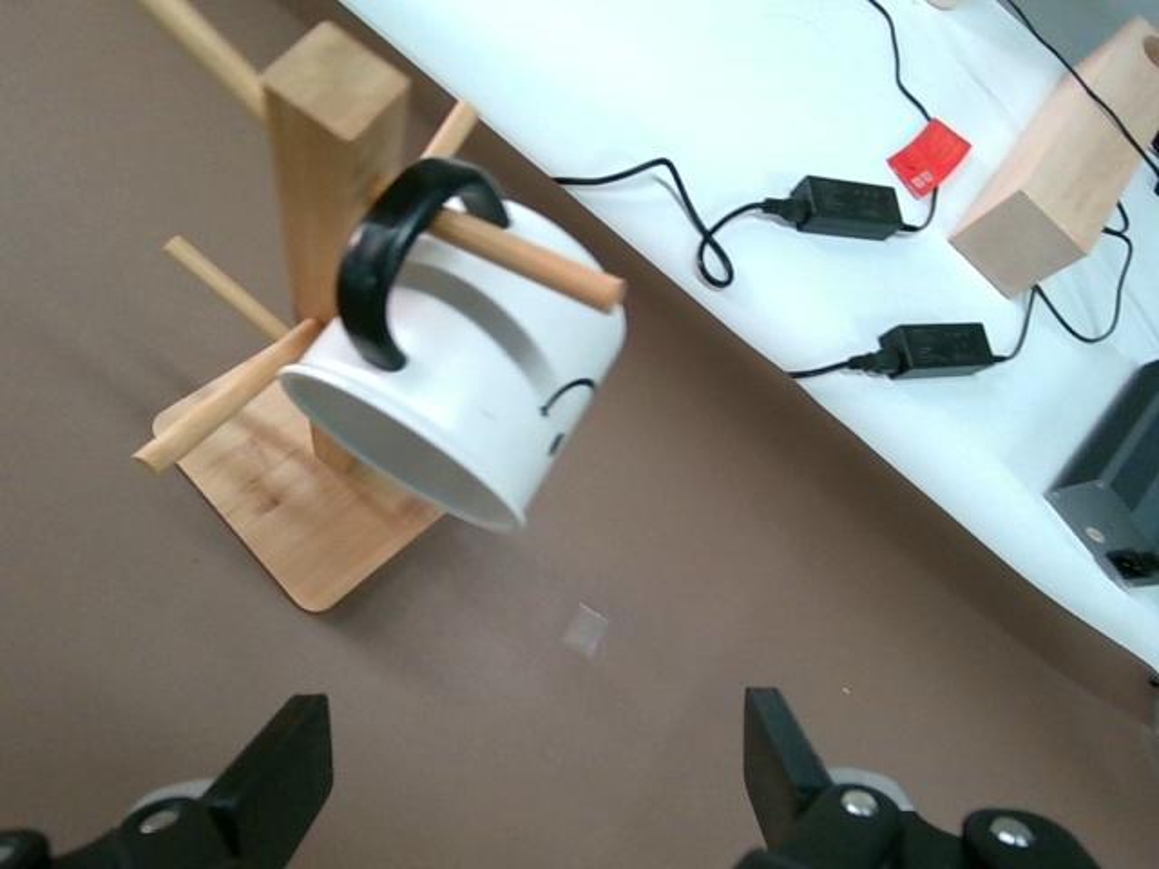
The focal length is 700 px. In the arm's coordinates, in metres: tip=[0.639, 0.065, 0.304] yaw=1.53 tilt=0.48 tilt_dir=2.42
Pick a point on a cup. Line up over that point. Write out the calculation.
Cup: at (462, 388)
Where the gripper would land: (421, 670)
Gap right in the picture ≈ -0.017 m (as if seen from straight overhead; perspective puts the point's pixel right of the landing spot)
Gap up in the picture ≈ 0.087 m
Picture right, in the arm's axes = (cos(yaw), sin(yaw)) = (cos(1.53), sin(1.53)) = (0.041, 0.999)
Picture up, in the arm's axes = (-sin(yaw), cos(yaw)) = (-0.999, 0.041)
Move = gap right * picture right + gap up * picture up = -0.017 * (0.041, 0.999) + 0.087 * (-0.999, 0.041) = (-0.088, -0.013) m
Goal = tip + move = (0.639, 0.065) + (-0.088, -0.013) = (0.551, 0.052) m
Length of the move = sqrt((-0.088)^2 + (-0.013)^2) = 0.089 m
Lined up before the move (within 0.02 m)? 0.089 >= 0.02, so no
